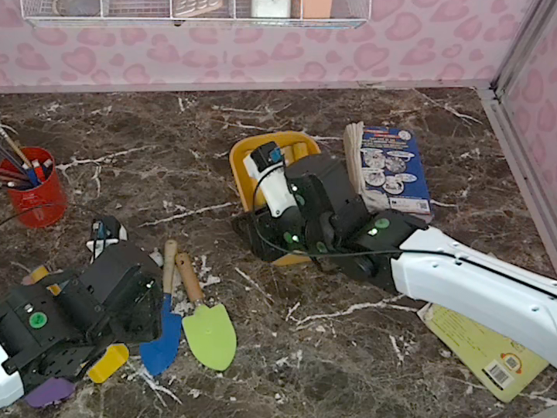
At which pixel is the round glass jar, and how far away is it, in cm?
(73, 1), 94.8 cm
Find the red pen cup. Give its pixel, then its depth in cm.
(40, 206), 106.8 cm
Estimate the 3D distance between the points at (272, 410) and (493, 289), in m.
0.43
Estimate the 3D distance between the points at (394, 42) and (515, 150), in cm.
32.0
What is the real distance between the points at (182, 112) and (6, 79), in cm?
39.9
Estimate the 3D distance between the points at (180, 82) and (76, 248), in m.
0.44
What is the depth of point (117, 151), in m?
1.13
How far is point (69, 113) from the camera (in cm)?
120.1
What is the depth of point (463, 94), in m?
1.23
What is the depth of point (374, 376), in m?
0.86
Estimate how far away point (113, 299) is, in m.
0.57
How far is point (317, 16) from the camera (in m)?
0.93
